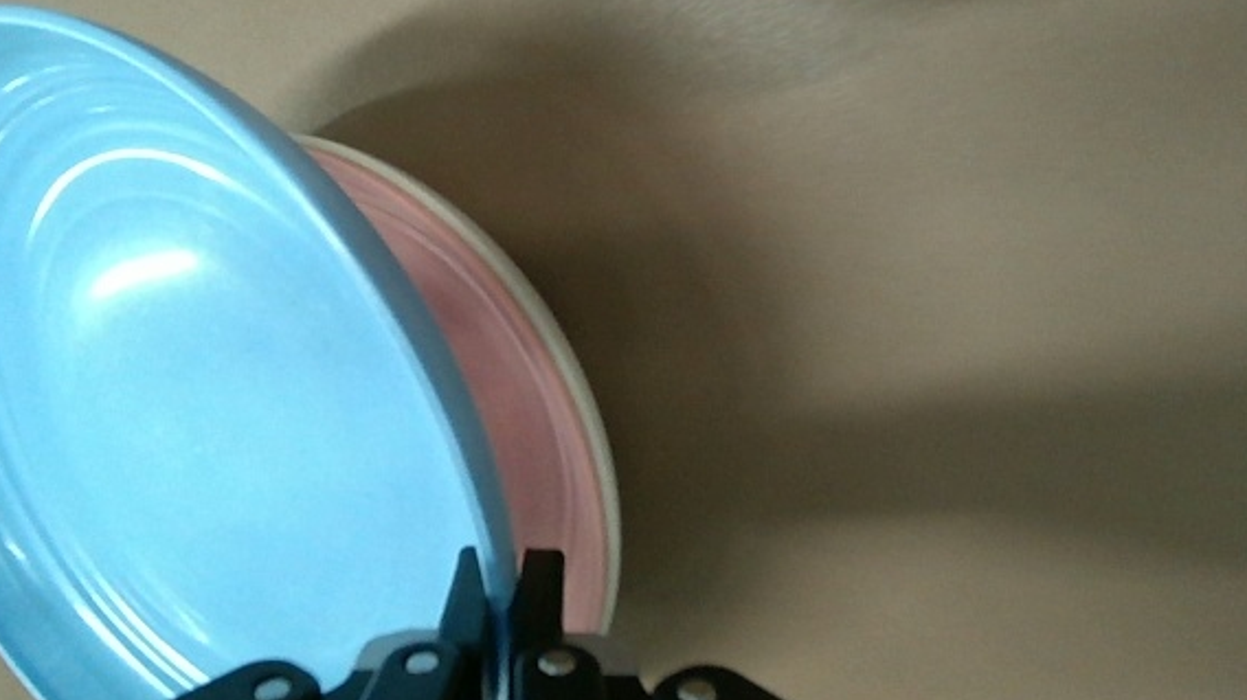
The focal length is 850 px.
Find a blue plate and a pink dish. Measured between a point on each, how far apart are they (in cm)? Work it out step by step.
Blue plate: at (174, 411), depth ~ 21.6 cm
Pink dish: at (519, 367), depth ~ 19.8 cm
Difference across the image ~ 9.0 cm
Depth difference = 21.6 - 19.8 = 1.8 cm
Distance = sqrt(difference across the image**2 + depth difference**2) = sqrt(9.0**2 + 1.8**2) = 9.2 cm
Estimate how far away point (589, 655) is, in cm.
12.1
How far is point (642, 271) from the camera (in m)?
0.22
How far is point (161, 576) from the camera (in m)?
0.24
